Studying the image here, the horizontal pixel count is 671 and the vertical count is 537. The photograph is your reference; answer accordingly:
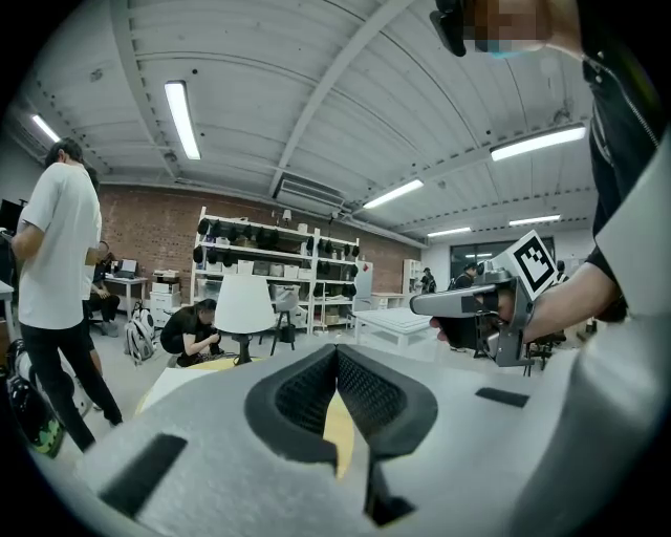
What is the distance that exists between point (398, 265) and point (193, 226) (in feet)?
19.043

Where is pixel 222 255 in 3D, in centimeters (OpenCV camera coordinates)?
(-182.7, -19.9, 223.4)

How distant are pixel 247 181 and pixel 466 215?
16.947 feet

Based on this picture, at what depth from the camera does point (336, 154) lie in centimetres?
213.4

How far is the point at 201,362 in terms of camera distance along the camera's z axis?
128.3 cm

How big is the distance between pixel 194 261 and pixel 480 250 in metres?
7.769

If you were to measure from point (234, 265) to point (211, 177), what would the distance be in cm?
211.8

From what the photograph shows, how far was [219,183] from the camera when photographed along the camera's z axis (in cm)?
276.6

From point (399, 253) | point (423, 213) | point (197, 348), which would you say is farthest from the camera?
point (399, 253)

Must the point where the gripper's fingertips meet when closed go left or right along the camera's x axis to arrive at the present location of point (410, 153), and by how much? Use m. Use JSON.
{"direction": "right", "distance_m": 1.093}

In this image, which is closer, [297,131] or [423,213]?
[297,131]

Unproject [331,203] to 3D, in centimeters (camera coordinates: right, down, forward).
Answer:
(-8.7, -135.7, 322.0)

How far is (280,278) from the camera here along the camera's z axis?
259.9cm

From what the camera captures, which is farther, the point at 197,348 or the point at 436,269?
the point at 436,269

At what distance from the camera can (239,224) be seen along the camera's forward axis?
7.650 feet

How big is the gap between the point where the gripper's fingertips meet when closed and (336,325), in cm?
361.1

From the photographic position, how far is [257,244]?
2.539m

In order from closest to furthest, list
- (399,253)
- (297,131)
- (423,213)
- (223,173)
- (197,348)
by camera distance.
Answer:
(197,348)
(297,131)
(223,173)
(423,213)
(399,253)

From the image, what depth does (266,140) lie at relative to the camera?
5.892 ft

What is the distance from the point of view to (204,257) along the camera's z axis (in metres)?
2.087

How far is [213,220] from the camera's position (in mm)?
2115

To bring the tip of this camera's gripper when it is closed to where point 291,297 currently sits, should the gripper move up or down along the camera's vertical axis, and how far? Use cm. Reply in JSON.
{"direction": "down", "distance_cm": 41.2}

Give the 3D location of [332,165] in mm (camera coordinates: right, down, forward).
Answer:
(-51, -1728, 2387)

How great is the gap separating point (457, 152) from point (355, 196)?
2.099m

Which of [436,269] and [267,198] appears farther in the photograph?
[436,269]

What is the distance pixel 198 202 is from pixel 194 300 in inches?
77.05

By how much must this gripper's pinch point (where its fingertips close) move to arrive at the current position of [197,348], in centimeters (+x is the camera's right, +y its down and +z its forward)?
(-144.3, 79.0, 111.0)
